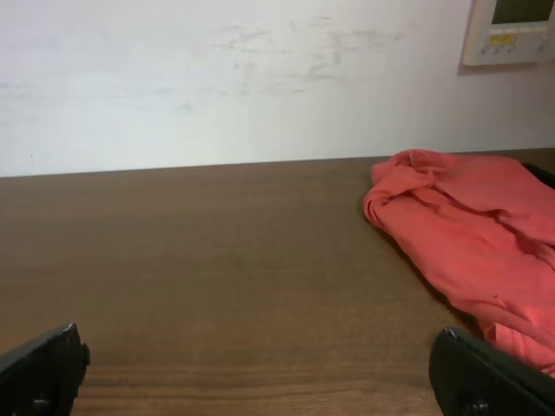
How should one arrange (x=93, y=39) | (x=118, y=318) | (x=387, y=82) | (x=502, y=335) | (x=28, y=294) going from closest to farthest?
1. (x=502, y=335)
2. (x=118, y=318)
3. (x=28, y=294)
4. (x=93, y=39)
5. (x=387, y=82)

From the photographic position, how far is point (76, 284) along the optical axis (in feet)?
1.218

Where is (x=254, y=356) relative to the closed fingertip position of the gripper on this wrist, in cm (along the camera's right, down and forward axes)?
(-1.3, 8.3, 20.2)

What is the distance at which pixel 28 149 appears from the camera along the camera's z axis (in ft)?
1.904

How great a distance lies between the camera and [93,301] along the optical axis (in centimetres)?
35.1

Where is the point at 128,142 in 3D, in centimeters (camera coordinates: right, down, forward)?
(-24.0, -10.6, 59.2)

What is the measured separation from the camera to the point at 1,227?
0.467m

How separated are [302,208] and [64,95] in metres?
0.396

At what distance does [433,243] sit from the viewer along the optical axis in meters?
0.399

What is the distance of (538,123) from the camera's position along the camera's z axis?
0.641 m

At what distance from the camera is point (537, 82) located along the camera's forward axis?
0.605 metres

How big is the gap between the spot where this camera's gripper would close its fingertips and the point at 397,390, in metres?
0.221

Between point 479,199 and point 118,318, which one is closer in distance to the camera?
point 118,318

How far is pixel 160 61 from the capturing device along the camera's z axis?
1.766 ft

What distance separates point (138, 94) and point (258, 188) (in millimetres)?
234

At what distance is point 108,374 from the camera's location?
0.921 feet

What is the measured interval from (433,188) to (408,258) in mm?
119

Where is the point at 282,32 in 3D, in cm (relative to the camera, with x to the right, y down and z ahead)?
(0.7, -25.1, 53.6)

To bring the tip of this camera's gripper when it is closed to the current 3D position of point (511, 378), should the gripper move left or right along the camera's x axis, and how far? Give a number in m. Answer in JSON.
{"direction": "right", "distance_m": 0.048}

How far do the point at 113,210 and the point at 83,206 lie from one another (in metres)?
0.050

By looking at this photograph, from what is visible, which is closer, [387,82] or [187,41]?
[187,41]

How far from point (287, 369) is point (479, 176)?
0.351 metres

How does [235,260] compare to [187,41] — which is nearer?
[235,260]

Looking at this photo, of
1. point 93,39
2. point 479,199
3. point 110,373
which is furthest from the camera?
point 93,39

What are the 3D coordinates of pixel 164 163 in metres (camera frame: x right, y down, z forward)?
(-0.189, -0.074, 0.617)

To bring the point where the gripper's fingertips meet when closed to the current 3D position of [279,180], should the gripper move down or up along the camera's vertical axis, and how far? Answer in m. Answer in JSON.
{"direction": "up", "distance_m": 0.076}

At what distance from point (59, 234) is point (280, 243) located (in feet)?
0.905
